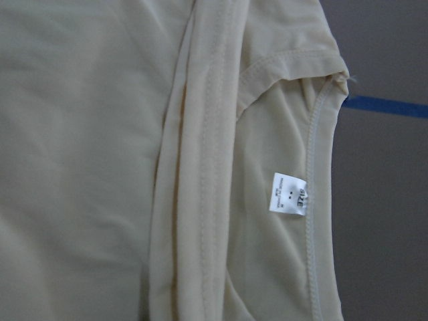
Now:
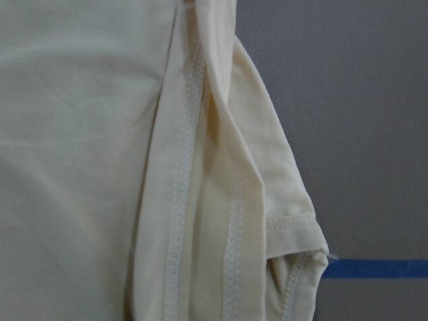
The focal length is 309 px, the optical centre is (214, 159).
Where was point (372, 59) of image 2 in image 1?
out of view
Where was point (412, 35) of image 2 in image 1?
out of view
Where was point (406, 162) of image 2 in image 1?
out of view
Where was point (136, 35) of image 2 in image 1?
out of view
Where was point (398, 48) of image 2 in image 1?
out of view
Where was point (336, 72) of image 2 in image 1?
out of view
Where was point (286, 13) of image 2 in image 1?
out of view
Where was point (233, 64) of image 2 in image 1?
out of view
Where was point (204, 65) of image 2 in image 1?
out of view
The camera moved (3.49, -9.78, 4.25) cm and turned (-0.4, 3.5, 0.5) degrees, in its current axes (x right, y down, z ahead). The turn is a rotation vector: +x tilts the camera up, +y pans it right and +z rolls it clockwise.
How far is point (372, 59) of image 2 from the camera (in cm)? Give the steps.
Match in image 1: out of view, so can't triangulate
Depth ~ 21.2 cm
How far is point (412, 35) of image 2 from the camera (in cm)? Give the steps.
Match in image 1: out of view, so can't triangulate
Depth ~ 22.8 cm
